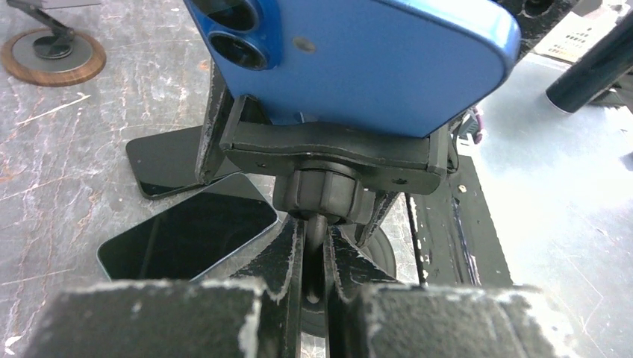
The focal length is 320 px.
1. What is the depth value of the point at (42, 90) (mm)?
335 millimeters
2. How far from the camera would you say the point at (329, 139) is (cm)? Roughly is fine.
10 centimeters
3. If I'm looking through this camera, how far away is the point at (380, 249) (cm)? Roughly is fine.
33 centimeters
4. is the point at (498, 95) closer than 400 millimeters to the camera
nope
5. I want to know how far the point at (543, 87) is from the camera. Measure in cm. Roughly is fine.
65 centimeters
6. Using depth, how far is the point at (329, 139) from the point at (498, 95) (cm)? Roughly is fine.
60 centimeters
